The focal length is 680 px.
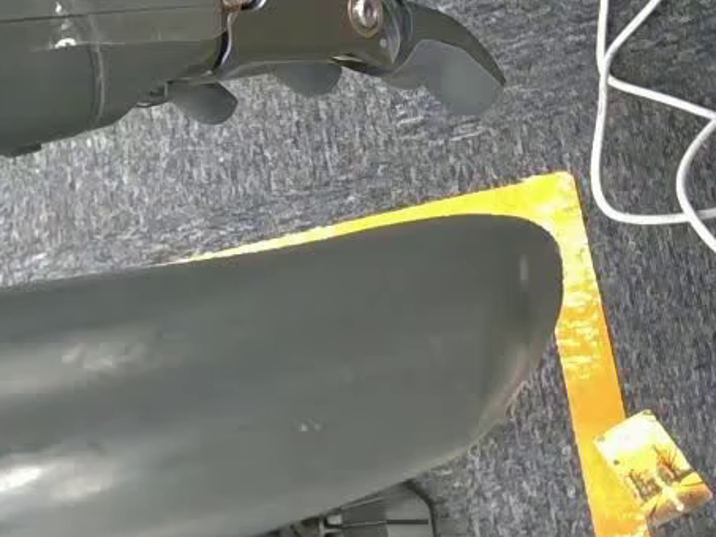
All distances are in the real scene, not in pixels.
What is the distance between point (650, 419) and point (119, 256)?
1.948ft

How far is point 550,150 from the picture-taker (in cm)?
67.3

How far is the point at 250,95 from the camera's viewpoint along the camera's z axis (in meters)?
0.772

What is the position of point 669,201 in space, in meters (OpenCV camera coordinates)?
(0.282, -0.061, 0.641)

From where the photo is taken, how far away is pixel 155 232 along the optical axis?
0.789 m

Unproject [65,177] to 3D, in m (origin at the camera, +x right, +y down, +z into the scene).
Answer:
(-0.370, -0.115, 0.833)

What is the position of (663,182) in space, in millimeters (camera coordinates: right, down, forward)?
(277, -79, 643)

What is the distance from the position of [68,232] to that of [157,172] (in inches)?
5.60

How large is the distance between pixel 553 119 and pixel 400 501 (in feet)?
1.331

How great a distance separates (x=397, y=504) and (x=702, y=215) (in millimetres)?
391

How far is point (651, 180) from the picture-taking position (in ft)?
2.118

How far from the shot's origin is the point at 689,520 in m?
0.618

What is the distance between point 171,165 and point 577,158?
44.7 cm

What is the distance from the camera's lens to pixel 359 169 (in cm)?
72.7

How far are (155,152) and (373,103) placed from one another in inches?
10.64

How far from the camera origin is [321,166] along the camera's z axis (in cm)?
73.9

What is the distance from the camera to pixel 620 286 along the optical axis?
2.120 feet

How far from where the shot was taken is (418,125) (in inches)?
28.07
